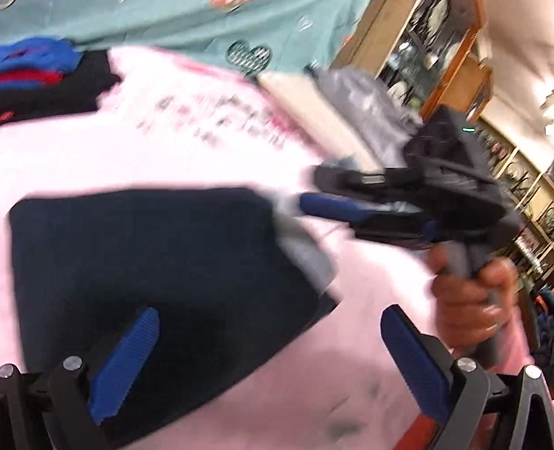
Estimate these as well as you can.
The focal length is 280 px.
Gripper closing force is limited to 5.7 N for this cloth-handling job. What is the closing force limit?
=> The closing force is limited to 5.7 N.
i need the depth for the surface at (171, 241)
[cm]
=> 17.4 cm
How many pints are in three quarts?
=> Six pints
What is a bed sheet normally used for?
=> It is used to cover a mattress so that it stays clean and comfortable to lie on.
Compute the depth of the surface at (155, 18) in camera coordinates. [cm]
=> 44.5 cm
how far away is the teal sheet seen at (179, 3) from the camera in this shot
[cm]
=> 44.7 cm
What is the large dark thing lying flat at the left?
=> It is a piece of dark fabric, probably a folded garment.
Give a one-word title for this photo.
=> Folding
